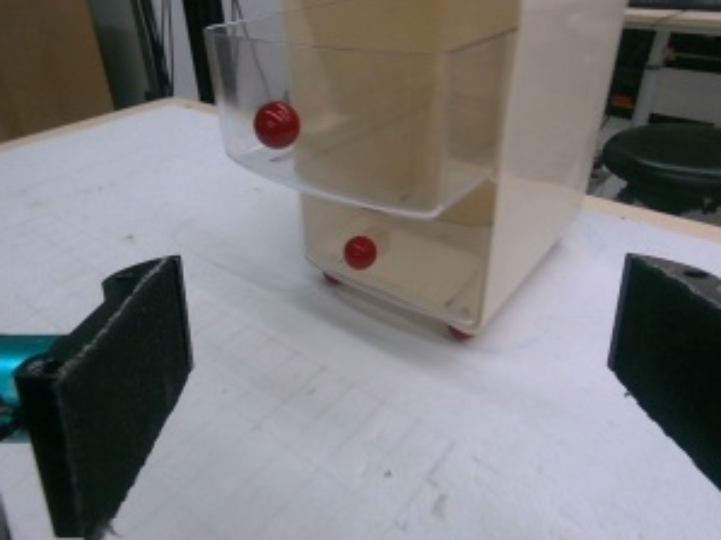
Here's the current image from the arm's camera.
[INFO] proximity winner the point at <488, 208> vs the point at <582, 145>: the point at <488, 208>
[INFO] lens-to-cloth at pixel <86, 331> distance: can't see any cloth
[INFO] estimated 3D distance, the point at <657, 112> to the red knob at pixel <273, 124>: 193.9 centimetres
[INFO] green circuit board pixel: can't see any green circuit board
